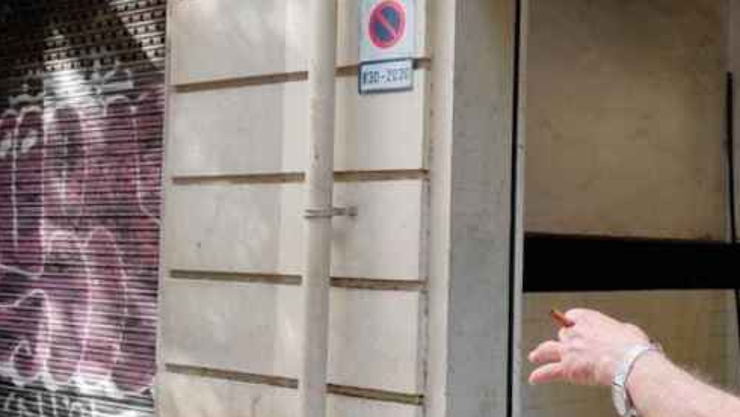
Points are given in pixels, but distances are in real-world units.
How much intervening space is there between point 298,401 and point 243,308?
2.23 feet

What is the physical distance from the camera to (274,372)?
6.56 metres

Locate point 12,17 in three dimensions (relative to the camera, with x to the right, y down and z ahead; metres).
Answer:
(-2.65, -1.42, 9.35)

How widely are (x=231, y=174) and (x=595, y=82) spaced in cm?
248

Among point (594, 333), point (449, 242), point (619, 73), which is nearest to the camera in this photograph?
point (594, 333)

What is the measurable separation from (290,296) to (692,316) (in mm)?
3372

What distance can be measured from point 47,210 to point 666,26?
4485mm

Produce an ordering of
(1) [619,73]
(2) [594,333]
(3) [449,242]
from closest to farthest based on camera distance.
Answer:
1. (2) [594,333]
2. (3) [449,242]
3. (1) [619,73]

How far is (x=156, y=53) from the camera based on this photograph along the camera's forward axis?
8.19 metres

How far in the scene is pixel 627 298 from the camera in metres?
8.03

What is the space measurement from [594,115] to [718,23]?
5.67 ft

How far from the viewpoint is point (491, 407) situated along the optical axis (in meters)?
6.06

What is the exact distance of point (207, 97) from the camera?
22.8ft

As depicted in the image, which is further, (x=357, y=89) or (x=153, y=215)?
(x=153, y=215)

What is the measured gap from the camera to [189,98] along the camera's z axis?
706 centimetres

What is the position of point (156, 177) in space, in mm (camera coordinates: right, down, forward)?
(-1381, -202, 8186)

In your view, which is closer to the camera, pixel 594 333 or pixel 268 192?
pixel 594 333

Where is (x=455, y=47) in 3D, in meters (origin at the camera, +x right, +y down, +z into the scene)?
(0.40, -0.75, 5.84)

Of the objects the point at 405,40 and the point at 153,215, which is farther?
the point at 153,215

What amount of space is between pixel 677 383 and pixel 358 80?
437 cm

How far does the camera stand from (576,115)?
305 inches

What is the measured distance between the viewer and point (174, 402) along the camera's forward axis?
7091 millimetres

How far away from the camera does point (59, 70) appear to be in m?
8.92
